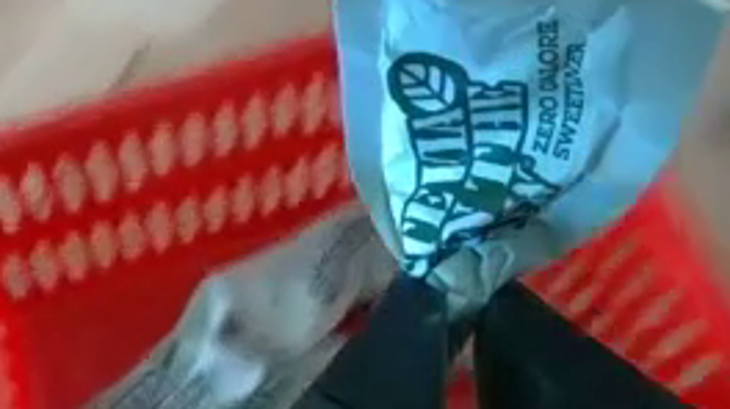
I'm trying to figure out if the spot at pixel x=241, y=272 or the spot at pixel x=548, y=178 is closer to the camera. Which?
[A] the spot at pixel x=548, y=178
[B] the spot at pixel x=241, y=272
A

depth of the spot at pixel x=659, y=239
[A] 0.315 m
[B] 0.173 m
B

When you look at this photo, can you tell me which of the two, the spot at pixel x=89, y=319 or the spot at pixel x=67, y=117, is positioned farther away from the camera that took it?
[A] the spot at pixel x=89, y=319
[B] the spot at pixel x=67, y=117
A

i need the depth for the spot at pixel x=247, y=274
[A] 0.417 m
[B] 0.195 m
B

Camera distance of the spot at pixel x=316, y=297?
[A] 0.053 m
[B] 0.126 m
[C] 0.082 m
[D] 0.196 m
D

